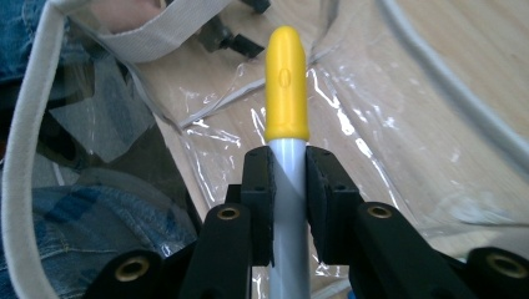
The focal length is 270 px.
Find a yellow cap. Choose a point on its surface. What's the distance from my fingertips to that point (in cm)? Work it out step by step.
Where the fingertips would meet: at (285, 165), depth ≈ 11.2 cm
Yellow cap: at (287, 123), depth ≈ 11.7 cm
Forward = object depth - fingertip depth = 11.7 - 11.2 = 0.5 cm
Right of the fingertips ≈ 0.1 cm
Down from the fingertips ≈ -1.7 cm
Distance = sqrt(forward^2 + right^2 + down^2) = sqrt(0.5^2 + 0.1^2 + (-1.7)^2) = 1.8 cm
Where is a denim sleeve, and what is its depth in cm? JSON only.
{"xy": [23, 31], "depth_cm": 29.0}
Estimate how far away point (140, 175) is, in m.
0.395
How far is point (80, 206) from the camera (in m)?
0.309
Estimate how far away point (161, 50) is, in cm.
18.5
